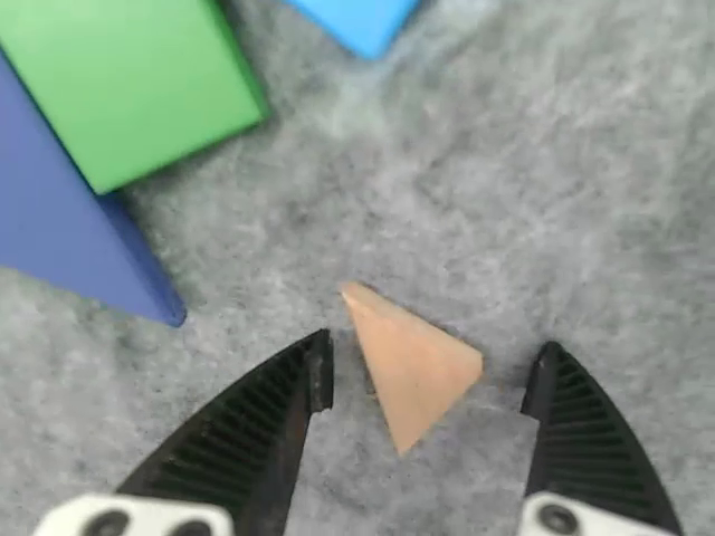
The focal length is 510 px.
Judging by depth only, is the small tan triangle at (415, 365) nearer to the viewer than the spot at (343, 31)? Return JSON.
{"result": false}

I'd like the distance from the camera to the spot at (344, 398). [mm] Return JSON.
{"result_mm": 129}

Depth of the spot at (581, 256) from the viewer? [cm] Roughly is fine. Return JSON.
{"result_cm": 11}

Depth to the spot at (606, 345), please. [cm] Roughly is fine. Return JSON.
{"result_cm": 12}

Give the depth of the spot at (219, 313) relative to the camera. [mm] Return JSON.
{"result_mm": 118}

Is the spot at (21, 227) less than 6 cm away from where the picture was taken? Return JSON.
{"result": false}

